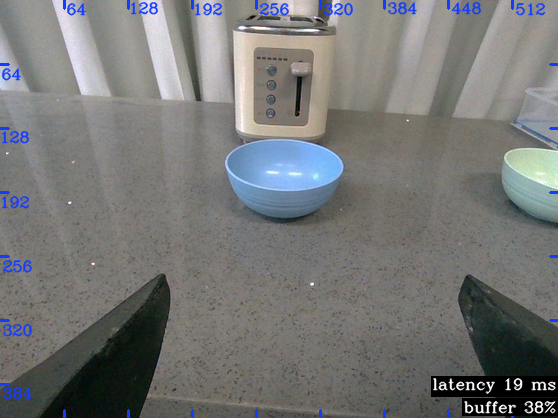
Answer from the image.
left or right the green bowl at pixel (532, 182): right
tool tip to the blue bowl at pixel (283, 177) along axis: 14 inches
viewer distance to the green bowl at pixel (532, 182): 15 inches
